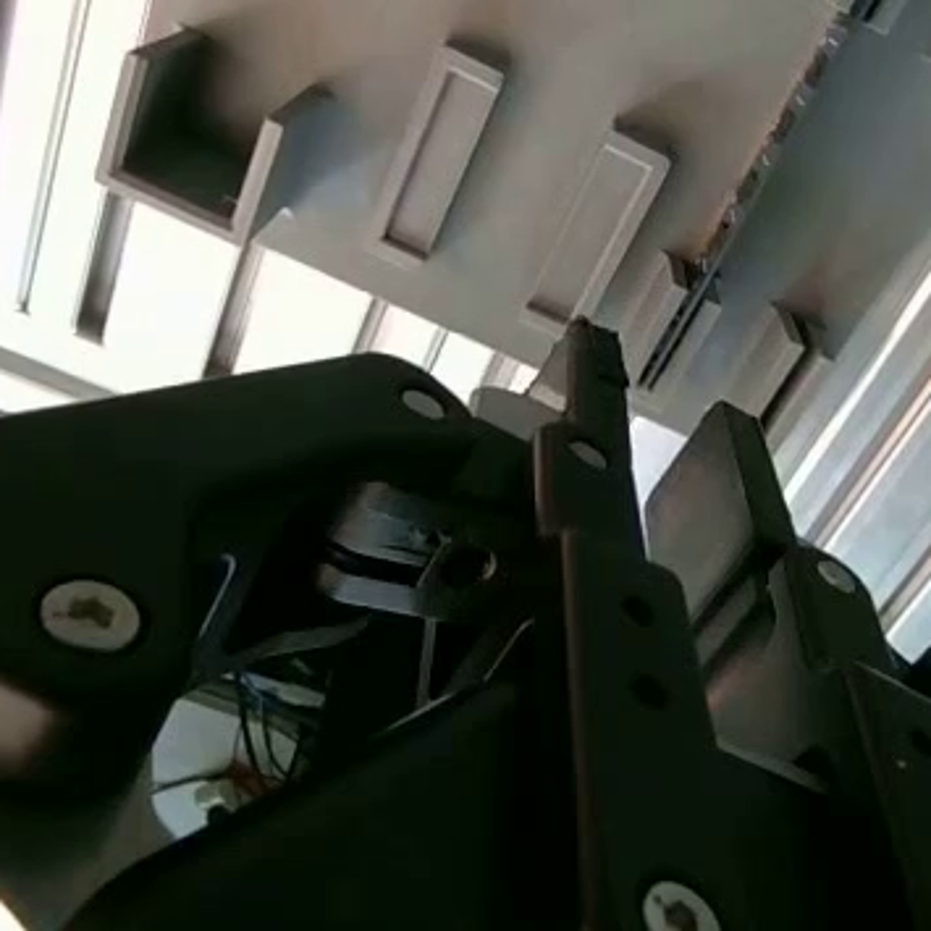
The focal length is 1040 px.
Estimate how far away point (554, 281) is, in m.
0.287
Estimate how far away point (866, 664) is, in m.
0.114
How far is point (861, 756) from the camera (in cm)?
9.3
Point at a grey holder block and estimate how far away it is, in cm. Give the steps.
Position in the image: (462, 87)
Edges: (389, 258), (474, 58)
Size in pixels = sqrt((474 - 389)^2 + (258 - 58)^2) = 217 px
Physical size ≈ 5.7 cm
Depth = focal length * physical size / size in pixels = 1040 * 5.7 / 217 = 27.3 cm
